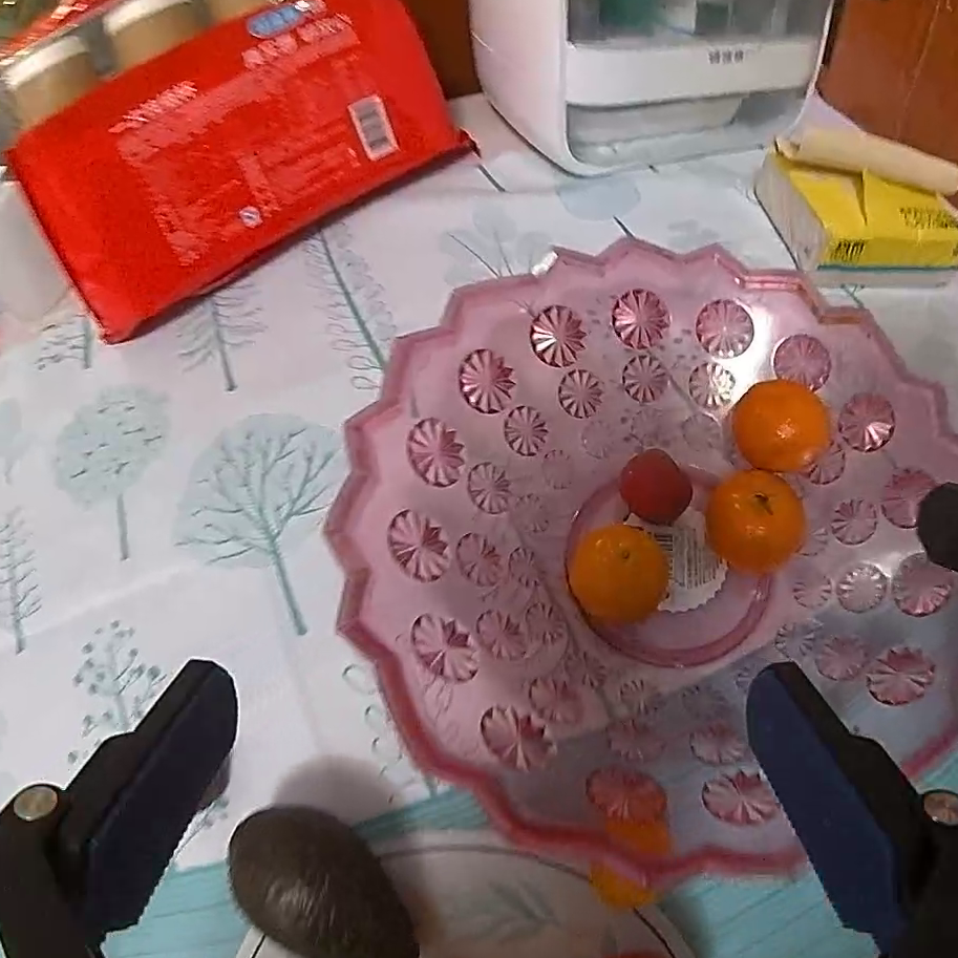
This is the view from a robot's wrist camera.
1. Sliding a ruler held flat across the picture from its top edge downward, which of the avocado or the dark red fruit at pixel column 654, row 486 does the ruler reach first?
the dark red fruit
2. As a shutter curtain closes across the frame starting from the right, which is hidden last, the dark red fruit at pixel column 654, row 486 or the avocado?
the avocado
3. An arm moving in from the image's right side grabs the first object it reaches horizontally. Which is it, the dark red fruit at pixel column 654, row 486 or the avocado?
the dark red fruit
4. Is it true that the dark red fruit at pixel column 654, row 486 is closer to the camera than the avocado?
no
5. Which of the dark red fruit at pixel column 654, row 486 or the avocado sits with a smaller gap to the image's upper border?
the dark red fruit
